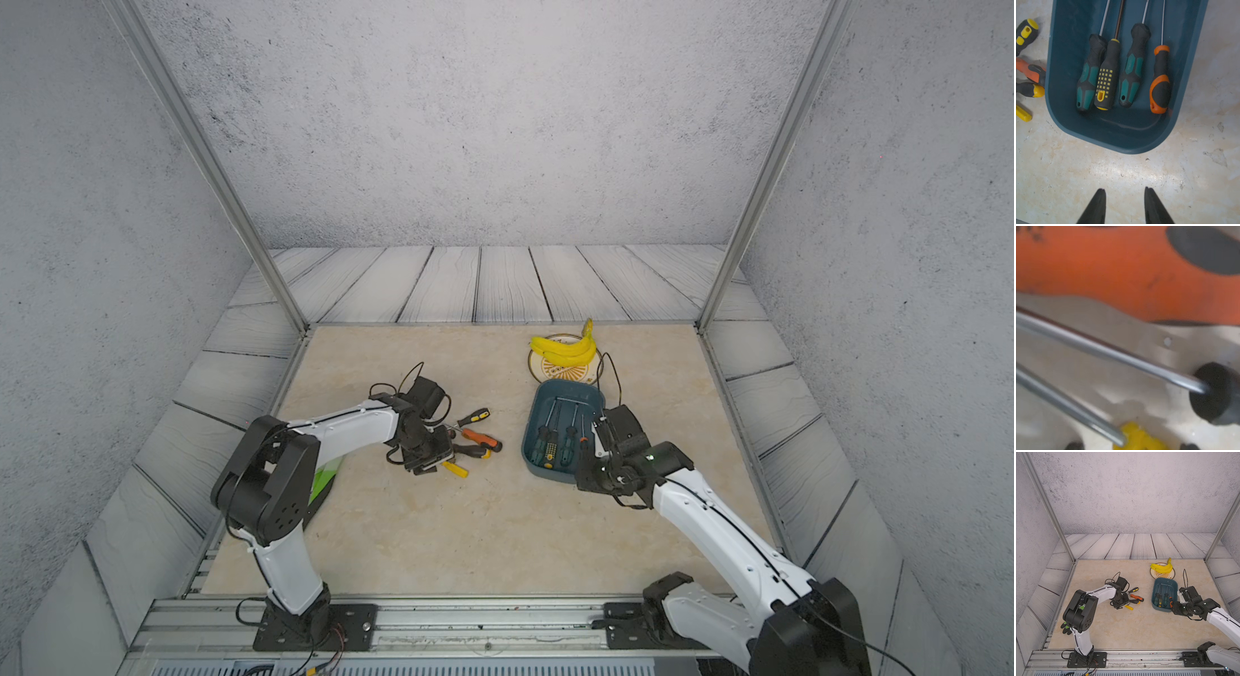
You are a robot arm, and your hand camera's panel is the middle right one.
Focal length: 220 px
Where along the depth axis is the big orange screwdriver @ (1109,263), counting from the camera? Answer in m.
Close to 0.048 meters.
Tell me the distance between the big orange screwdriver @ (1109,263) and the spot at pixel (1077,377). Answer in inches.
Around 1.8 inches, point to point.
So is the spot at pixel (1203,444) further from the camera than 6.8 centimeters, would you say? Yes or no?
Yes.
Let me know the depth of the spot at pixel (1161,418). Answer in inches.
About 4.1 inches.
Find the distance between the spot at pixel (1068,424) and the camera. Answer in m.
Approximately 0.089 meters.
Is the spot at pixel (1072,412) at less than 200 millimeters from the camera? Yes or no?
Yes.
